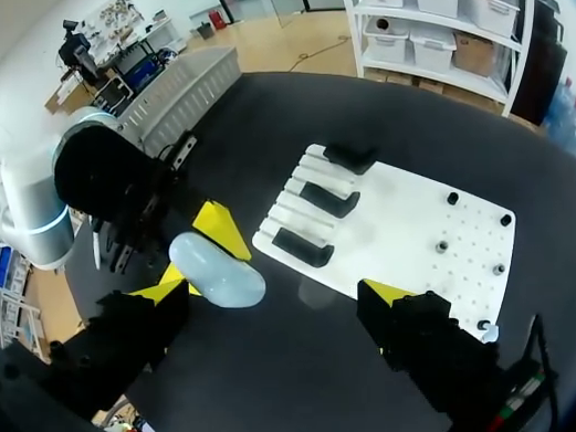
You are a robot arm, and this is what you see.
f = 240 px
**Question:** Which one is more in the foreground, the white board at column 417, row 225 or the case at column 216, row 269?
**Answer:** The case

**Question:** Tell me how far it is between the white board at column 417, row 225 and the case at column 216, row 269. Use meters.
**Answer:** 0.206m

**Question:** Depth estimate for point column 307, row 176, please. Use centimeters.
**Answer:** 28.8cm

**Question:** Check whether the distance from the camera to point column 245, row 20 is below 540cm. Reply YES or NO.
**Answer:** YES

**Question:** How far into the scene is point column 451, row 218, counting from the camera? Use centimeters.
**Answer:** 21.2cm

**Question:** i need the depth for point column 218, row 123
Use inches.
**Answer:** 16.0in

